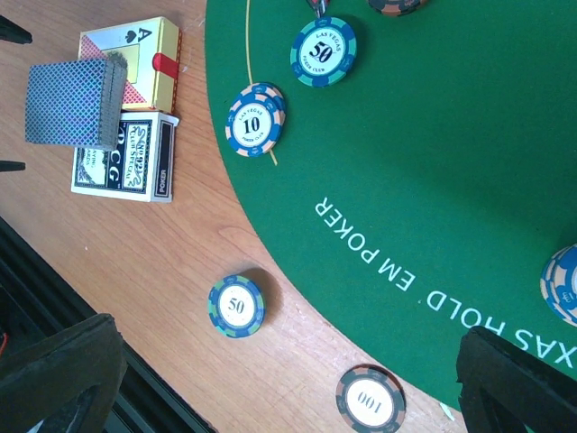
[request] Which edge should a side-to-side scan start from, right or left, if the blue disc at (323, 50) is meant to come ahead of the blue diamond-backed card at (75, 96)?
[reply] right
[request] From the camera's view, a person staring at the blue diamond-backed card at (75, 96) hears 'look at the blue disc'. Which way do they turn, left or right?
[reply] right
